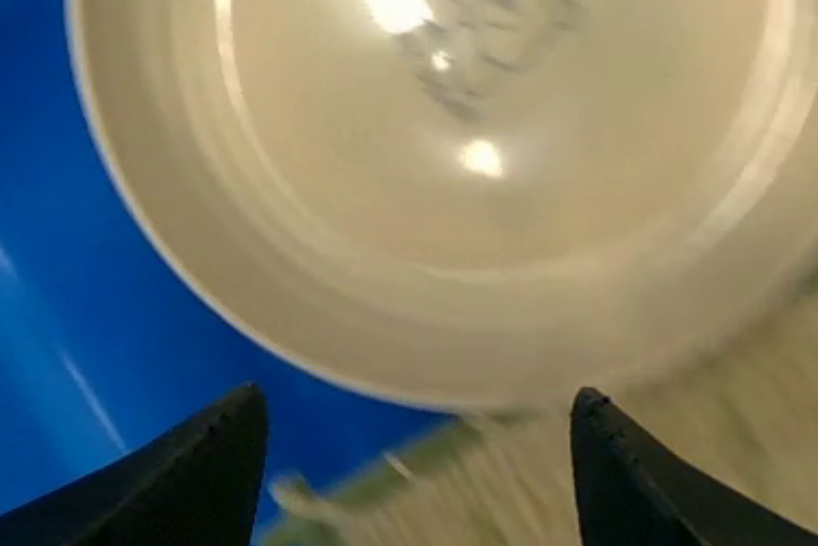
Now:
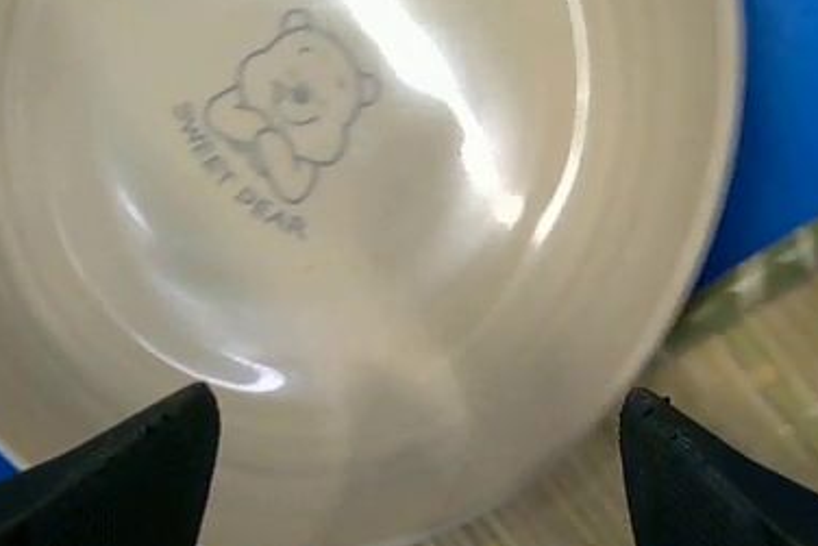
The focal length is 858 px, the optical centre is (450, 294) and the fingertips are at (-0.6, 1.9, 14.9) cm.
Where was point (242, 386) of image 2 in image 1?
[385, 242]
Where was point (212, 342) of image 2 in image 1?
[361, 199]
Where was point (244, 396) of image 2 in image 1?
[387, 252]
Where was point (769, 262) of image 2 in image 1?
out of view
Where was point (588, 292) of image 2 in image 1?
[737, 219]
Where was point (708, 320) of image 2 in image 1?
out of view
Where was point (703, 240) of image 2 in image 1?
out of view
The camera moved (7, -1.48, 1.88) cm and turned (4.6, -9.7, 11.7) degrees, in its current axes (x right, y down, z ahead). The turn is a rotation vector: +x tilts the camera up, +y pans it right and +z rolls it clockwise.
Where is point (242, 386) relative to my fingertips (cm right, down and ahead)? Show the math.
In image 1: (385, 242)
Lens distortion: small
With the camera's turn undone = (385, 242) rotated by (-4.6, 9.7, -11.7) degrees = (527, 310)
Disparity in x = 527 - 242 = 285 px
Pixels from centre = 527 - 450 = 77 px
Depth = (focal length · move right - pixels from centre · move ahead) / disparity = (858 · 7 - 77 · 1.88) / 285 = (6006 - 144.76) / 285 = 5861.24 / 285 = 20.6 cm
Right of the camera = (x - centre x) · depth / focal length = (242 - 450) · 20.6 / 858 = -5.0 cm
Down from the camera = (y - centre y) · depth / focal length = (386 - 294) · 20.6 / 858 = 2.2 cm
Offset = (right, down, depth) - fingertips = (-5.0, 2.2, 20.6) - (-0.6, 1.9, 14.9) = (-4.4, 0.3, 5.7) cm
Is that point where the fingertips would close? no
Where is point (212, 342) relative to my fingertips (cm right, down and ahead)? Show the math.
In image 1: (361, 199)
Lens distortion: small
With the camera's turn undone = (361, 199) rotated by (-4.6, 9.7, -11.7) degrees = (496, 273)
Disparity in x = 496 - 212 = 284 px
Pixels from centre = 496 - 450 = 46 px
Depth = (focal length · move right - pixels from centre · move ahead) / disparity = (858 · 7 - 46 · 1.88) / 284 = (6006 - 86.48) / 284 = 5919.52 / 284 = 20.8 cm
Right of the camera = (x - centre x) · depth / focal length = (212 - 450) · 20.8 / 858 = -5.8 cm
Down from the camera = (y - centre y) · depth / focal length = (342 - 294) · 20.8 / 858 = 1.2 cm
Offset = (right, down, depth) - fingertips = (-5.8, 1.2, 20.8) - (-0.6, 1.9, 14.9) = (-5.2, -0.7, 5.9) cm
Is that point where the fingertips would close? no
